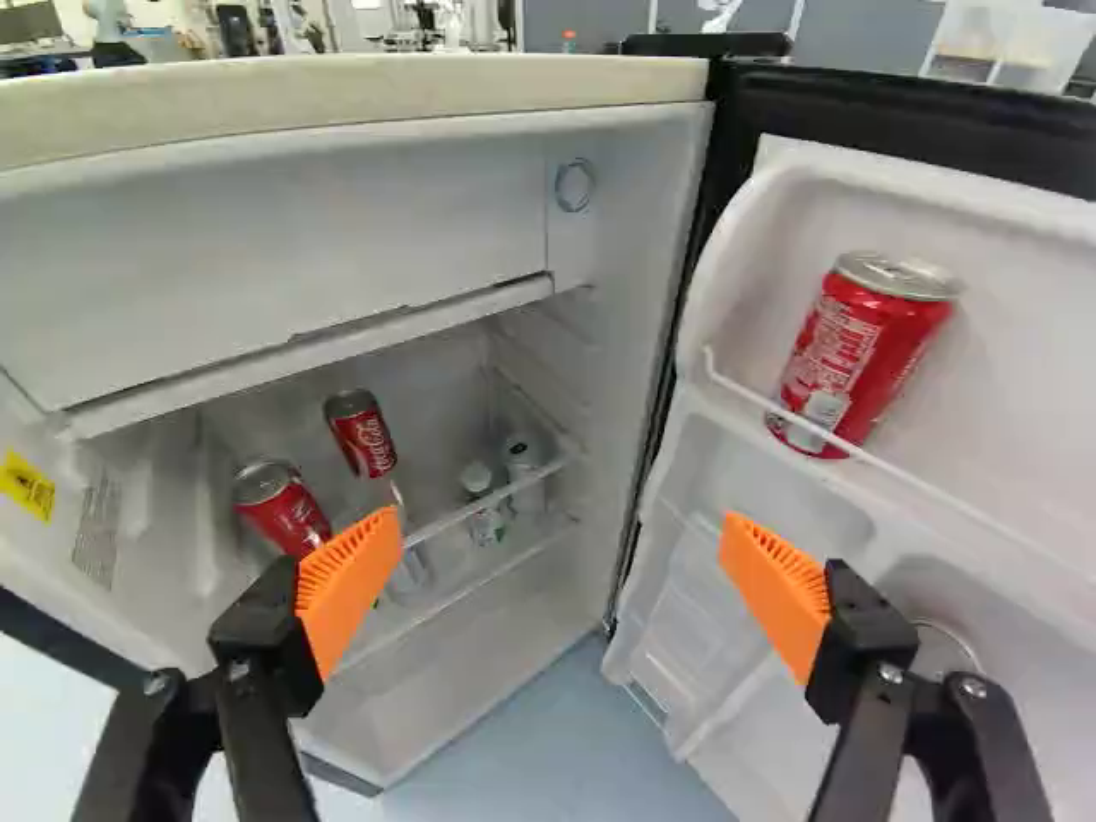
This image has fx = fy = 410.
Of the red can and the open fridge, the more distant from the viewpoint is the open fridge.
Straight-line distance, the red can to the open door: 98 millimeters.
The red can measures 54 millimeters across.
